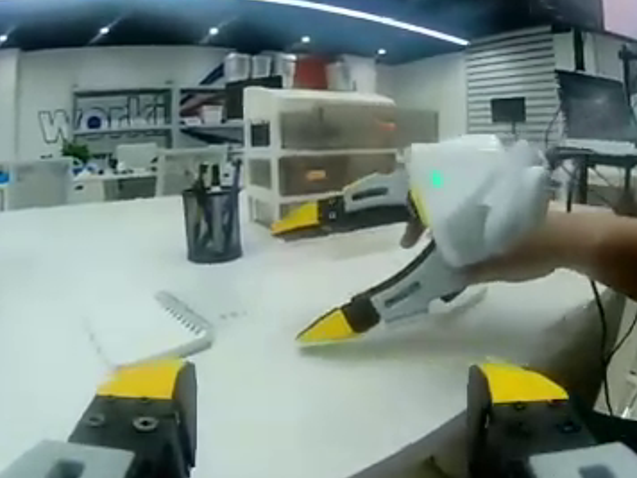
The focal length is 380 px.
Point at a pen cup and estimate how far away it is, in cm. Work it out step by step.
Location: (213, 221)
Edges: (186, 225), (240, 225)
Apparent span = 240 - 186 = 54 px
Actual span ≈ 7.5 cm
Distance from the camera = focal length * actual span / apparent span = 380 * 7.5 / 54 = 52.8 cm
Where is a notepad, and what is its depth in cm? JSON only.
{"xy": [151, 321], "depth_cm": 28.3}
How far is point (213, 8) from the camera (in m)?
4.16
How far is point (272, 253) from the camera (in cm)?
53.5
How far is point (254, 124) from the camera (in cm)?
63.8
